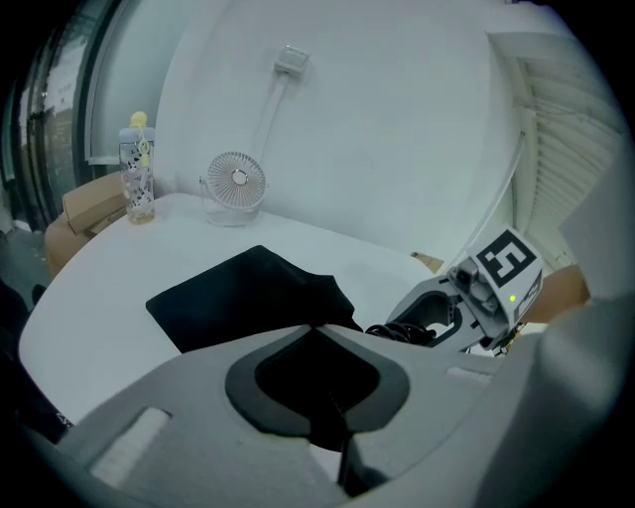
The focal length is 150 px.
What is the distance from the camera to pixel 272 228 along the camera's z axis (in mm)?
437

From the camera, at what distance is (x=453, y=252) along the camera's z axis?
113.2cm

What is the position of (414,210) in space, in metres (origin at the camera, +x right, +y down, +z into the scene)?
(0.545, -0.226, 0.720)

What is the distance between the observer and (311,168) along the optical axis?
500 mm

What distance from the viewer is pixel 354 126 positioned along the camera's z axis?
0.434 metres

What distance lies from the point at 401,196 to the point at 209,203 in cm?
79.0

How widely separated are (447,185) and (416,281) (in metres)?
0.658

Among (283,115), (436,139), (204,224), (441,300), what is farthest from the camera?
(436,139)

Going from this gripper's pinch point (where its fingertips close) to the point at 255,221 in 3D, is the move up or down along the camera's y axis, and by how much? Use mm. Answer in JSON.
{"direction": "up", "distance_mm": 145}

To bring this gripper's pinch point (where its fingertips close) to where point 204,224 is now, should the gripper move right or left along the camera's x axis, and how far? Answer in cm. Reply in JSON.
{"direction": "left", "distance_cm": 29.0}

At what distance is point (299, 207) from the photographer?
581 millimetres

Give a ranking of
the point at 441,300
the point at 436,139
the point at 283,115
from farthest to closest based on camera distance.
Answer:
1. the point at 436,139
2. the point at 283,115
3. the point at 441,300

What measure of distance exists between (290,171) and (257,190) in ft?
0.662

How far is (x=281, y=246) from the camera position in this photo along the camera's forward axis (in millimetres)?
382

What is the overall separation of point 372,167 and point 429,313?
0.570 m

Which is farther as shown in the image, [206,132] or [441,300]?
[206,132]

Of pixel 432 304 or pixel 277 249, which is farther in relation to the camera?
pixel 277 249

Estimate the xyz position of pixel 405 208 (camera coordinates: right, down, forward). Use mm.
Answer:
(473, -225, 699)

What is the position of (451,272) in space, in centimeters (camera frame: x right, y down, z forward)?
(18.1, 2.7, 15.7)

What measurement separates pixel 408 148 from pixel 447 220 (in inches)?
26.49

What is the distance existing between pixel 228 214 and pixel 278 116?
351 millimetres

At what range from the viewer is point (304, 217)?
2.005 ft

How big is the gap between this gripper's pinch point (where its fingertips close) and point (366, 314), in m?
0.229

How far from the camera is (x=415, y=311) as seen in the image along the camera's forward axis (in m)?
0.170

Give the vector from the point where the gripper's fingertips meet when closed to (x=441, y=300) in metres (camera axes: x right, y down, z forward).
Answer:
(0.156, 0.009, 0.046)

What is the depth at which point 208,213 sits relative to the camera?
1.179 feet
